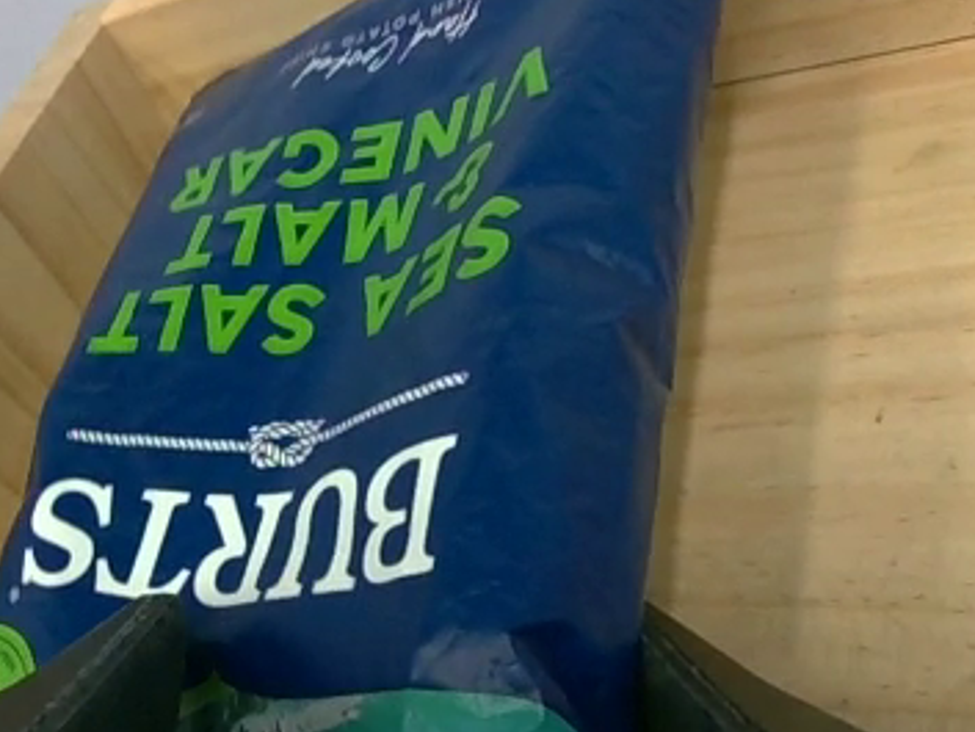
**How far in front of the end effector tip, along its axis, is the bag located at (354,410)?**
Approx. 1.9 cm

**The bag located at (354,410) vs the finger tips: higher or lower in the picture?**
Higher

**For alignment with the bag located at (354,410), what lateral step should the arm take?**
Left 0.4 cm

